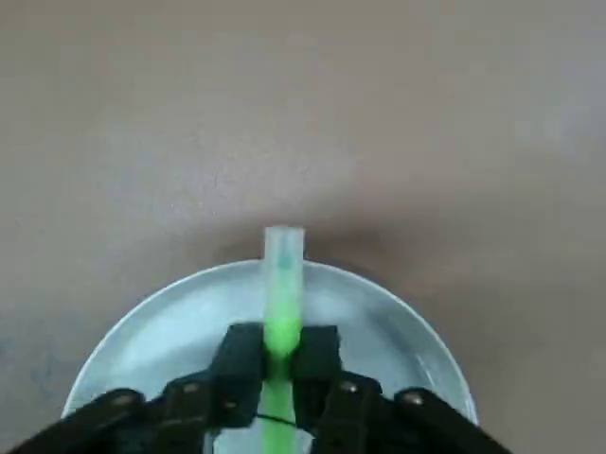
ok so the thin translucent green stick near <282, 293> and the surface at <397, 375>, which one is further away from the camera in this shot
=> the surface at <397, 375>
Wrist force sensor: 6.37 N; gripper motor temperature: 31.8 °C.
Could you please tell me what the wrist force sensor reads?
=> 6.37 N
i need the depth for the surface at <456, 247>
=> 182 mm
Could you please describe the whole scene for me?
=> A black robotic gripper holds an upright, bright green object with a pale translucent end. Behind it is a round, pale plate or dish resting on a plain beige-brown surface. The image is somewhat blurry, and the rest of the surface looks empty.
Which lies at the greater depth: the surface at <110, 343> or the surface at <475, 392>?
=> the surface at <475, 392>
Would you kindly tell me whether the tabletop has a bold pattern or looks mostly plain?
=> Mostly plain
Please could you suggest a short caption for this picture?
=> Gripper holding a green object over a plate
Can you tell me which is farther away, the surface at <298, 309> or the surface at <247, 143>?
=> the surface at <247, 143>
